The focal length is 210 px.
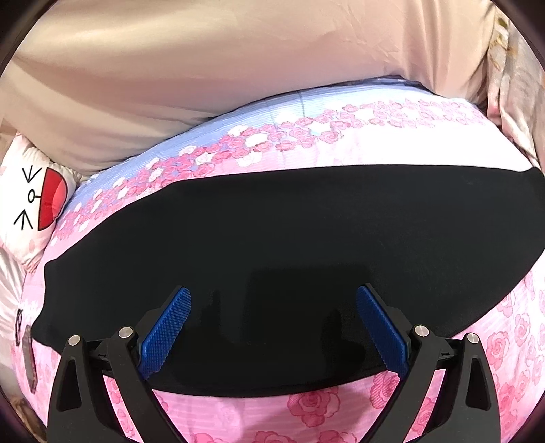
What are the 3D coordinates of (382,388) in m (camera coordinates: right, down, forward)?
(0.073, 0.107, 0.097)

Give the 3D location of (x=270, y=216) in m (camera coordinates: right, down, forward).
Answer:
(-0.002, -0.011, 0.191)

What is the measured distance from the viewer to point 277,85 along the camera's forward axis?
0.335m

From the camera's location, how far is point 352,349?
4.58 inches

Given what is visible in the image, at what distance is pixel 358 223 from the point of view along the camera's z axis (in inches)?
6.66

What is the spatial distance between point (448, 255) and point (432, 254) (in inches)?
0.70

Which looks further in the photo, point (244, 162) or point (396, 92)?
point (396, 92)

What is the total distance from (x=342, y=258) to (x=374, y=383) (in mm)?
99

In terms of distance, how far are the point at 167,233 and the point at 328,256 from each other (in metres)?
0.161

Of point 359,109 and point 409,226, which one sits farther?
point 359,109

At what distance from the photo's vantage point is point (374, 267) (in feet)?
0.475

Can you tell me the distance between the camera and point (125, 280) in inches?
7.10

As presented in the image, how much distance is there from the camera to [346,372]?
0.109 meters

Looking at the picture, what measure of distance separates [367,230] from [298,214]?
0.202 ft

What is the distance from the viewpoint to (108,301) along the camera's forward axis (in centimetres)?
16.9

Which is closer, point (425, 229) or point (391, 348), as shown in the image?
point (391, 348)

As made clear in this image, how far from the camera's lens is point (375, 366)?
0.106m

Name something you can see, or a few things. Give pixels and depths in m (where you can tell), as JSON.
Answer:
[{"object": "pink rose sheet", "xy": [307, 409]}, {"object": "black pants", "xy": [290, 259], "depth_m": 0.163}]
